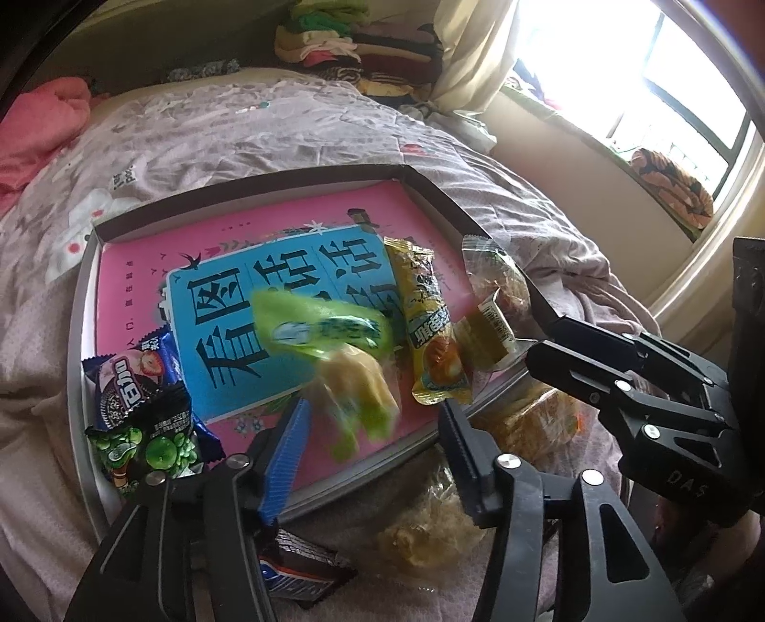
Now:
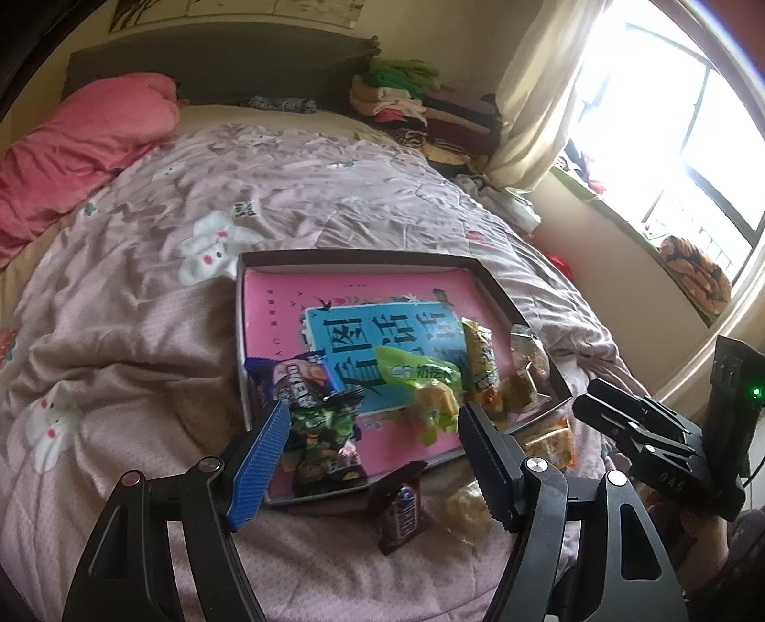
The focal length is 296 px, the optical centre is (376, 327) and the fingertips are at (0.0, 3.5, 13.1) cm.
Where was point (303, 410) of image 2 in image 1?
[107, 435]
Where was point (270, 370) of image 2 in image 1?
[98, 373]
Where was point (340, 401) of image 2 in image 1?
[153, 412]
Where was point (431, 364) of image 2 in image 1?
[341, 316]
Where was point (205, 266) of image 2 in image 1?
[70, 256]
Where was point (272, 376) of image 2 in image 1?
[99, 382]
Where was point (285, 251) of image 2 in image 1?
[145, 207]
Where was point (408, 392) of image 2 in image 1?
[305, 365]
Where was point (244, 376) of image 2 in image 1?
[78, 387]
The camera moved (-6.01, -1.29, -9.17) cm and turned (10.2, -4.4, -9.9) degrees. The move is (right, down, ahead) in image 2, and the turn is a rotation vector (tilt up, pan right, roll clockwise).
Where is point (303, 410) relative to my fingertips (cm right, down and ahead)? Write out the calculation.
Match in image 1: (107, 435)
Lens distortion: too large to triangulate
Depth ≈ 16.1 cm
Right of the camera ≈ -4.2 cm
Down from the camera ≈ 4.7 cm
From the fingertips = (right, down, depth) − fingertips = (-4.2, 4.7, 16.1) − (0.0, 3.5, 13.1) = (-4.2, 1.2, 3.0) cm
Between the fingers? no
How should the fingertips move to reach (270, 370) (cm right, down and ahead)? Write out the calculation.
Match in image 1: (98, 373)
Lens distortion: too large to triangulate
Depth ≈ 19.5 cm
Right of the camera ≈ -7.4 cm
Down from the camera ≈ 3.0 cm
From the fingertips = (right, down, depth) − fingertips = (-7.4, 3.0, 19.5) − (0.0, 3.5, 13.1) = (-7.4, -0.5, 6.4) cm
Between the fingers? no
